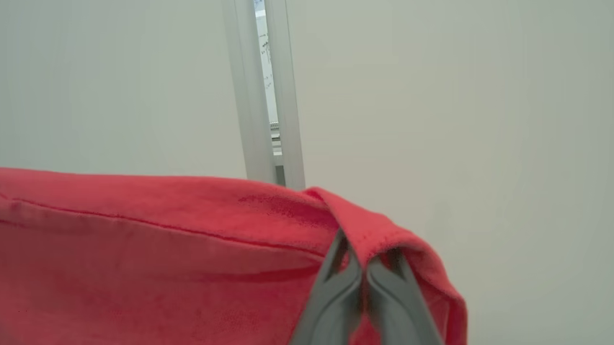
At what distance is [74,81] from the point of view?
604mm

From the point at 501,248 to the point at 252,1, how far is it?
458 mm

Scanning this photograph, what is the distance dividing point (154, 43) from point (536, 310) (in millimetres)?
640

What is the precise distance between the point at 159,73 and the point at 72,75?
0.161 m

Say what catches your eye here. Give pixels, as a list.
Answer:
- garment (107, 286)

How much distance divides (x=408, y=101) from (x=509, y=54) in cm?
12.8

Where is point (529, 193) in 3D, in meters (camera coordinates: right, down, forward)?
(0.271, 0.025, 0.403)

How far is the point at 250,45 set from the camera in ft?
1.655

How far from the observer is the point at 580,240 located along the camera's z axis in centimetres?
38.8

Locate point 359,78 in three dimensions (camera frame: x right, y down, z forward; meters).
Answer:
(0.069, -0.121, 0.460)

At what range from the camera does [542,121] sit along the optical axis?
39.3 centimetres

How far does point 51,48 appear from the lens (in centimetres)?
61.1

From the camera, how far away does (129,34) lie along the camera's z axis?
562mm

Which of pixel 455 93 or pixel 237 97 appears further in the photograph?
pixel 237 97

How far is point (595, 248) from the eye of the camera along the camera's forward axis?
383 mm

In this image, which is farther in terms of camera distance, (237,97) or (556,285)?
(237,97)

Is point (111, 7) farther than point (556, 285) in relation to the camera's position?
Yes

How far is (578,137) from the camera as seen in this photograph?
15.00 inches
